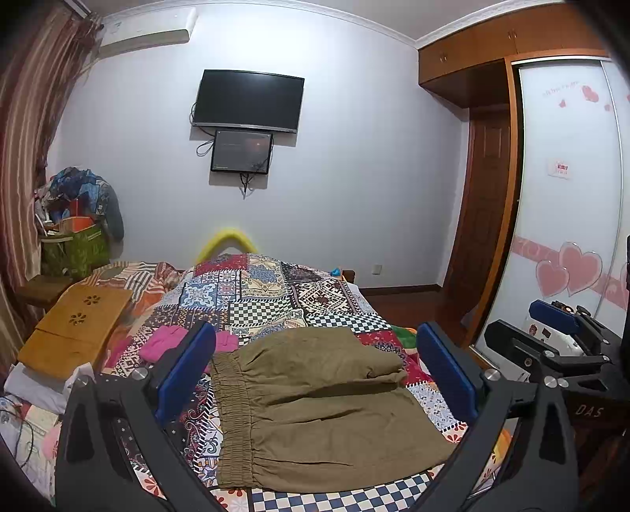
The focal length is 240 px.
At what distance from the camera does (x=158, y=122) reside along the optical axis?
1225 mm

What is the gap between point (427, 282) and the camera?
2.381 metres

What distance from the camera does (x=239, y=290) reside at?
2.615 feet

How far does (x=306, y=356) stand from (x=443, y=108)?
248.6 cm

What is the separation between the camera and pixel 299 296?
78.8 cm

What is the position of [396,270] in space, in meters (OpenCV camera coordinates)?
(0.755, 0.153, 2.196)

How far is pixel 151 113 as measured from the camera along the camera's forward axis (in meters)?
1.184

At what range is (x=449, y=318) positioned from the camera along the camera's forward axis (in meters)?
1.832

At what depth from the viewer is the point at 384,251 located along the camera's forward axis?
208.4 centimetres

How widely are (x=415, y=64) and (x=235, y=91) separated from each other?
64.86 inches

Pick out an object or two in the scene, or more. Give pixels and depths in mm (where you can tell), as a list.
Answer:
- wardrobe [567, 221]
- pink garment [169, 345]
- green bag [75, 252]
- patchwork bed cover [268, 292]: 819 mm
- wooden lap tray [75, 327]

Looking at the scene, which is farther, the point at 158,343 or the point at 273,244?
the point at 273,244

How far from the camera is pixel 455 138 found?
1.954 meters

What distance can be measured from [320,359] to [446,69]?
2.135 metres

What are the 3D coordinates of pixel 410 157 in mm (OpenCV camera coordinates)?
(815, -845, 1871)

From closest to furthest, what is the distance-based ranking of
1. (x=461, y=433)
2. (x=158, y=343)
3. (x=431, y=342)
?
1. (x=431, y=342)
2. (x=461, y=433)
3. (x=158, y=343)

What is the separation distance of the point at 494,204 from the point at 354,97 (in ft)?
4.942

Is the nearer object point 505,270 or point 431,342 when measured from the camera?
point 431,342
